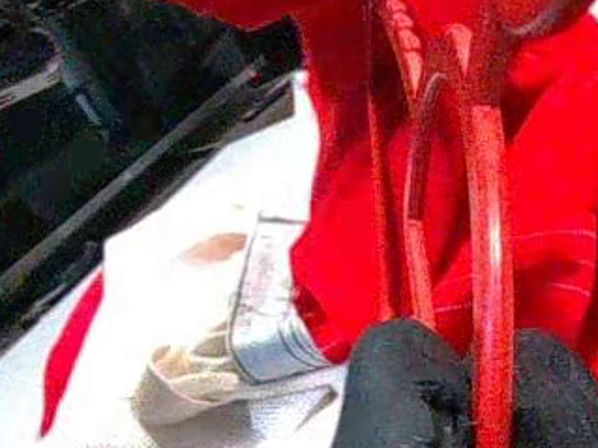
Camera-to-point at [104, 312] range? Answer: 0.430 meters
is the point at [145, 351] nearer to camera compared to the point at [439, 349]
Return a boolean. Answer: false
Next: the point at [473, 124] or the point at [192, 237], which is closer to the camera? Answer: the point at [473, 124]
